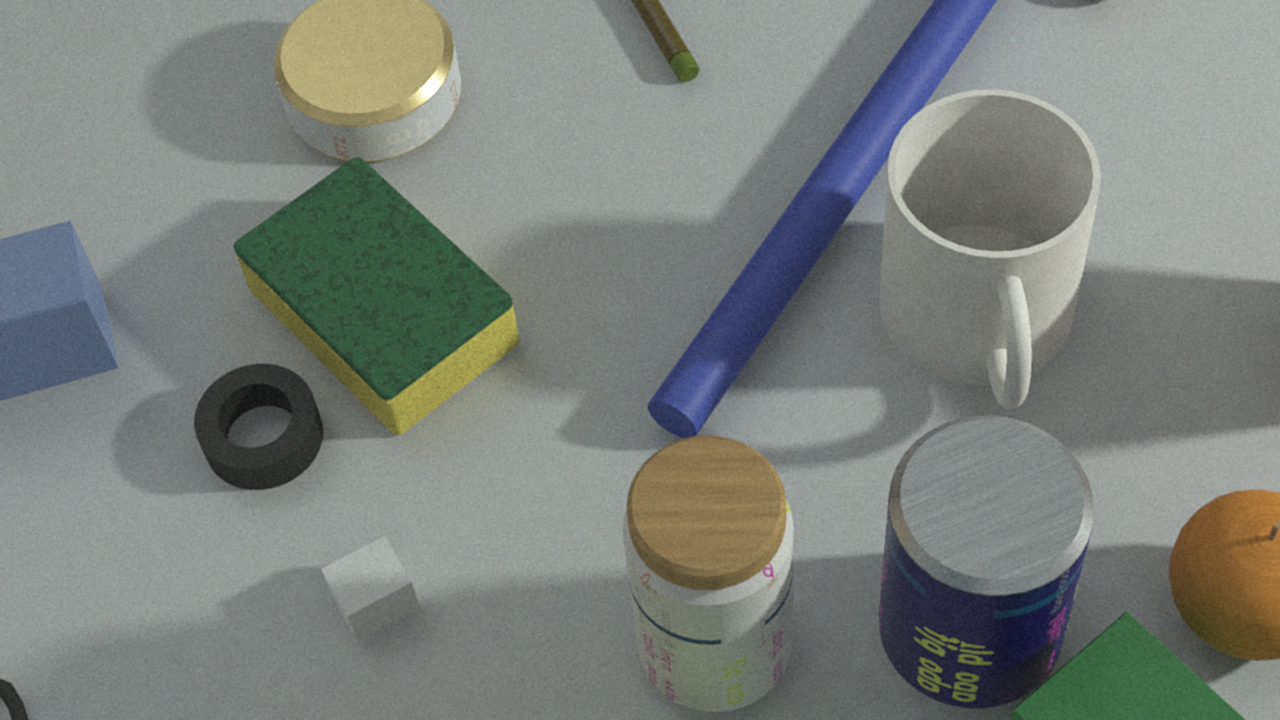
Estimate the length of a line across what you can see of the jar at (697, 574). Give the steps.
Real span ~ 6.0 cm
Edge pixels: (628, 574), (792, 574)
Span in pixels = 792 - 628 = 164 px
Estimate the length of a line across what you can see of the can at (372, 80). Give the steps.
Real span ~ 8.5 cm
Edge pixels: (276, 80), (460, 80)
Span in pixels = 460 - 276 = 184 px
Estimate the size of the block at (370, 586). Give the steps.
Real span ~ 3.3 cm
Edge pixels: (352, 553), (390, 622)
Span in pixels = sqrt((390 - 352)**2 + (622 - 553)**2) = 79 px
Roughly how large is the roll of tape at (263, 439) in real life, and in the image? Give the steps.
Real span ~ 5.6 cm
Edge pixels: (234, 369), (283, 484)
Span in pixels = sqrt((283 - 234)**2 + (484 - 369)**2) = 125 px
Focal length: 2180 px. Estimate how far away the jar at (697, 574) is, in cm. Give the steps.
Distance from the camera = focal length * real span / span in pixels = 2180 * 6.0 / 164 = 79.8 cm
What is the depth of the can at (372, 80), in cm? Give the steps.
Distance from the camera = focal length * real span / span in pixels = 2180 * 8.5 / 184 = 100.7 cm
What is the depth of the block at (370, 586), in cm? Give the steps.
Distance from the camera = focal length * real span / span in pixels = 2180 * 3.3 / 79 = 91.1 cm
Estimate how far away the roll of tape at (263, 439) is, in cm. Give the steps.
Distance from the camera = focal length * real span / span in pixels = 2180 * 5.6 / 125 = 97.7 cm
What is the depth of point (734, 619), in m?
0.793
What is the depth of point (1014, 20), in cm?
105.0
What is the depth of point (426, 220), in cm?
96.1
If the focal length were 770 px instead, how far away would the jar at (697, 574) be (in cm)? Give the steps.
Distance from the camera = focal length * real span / span in pixels = 770 * 6.0 / 164 = 28.2 cm
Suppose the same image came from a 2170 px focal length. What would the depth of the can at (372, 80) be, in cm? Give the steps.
Distance from the camera = focal length * real span / span in pixels = 2170 * 8.5 / 184 = 100.2 cm
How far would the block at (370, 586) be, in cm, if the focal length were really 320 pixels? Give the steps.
Distance from the camera = focal length * real span / span in pixels = 320 * 3.3 / 79 = 13.4 cm
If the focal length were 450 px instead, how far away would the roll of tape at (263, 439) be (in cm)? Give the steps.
Distance from the camera = focal length * real span / span in pixels = 450 * 5.6 / 125 = 20.2 cm
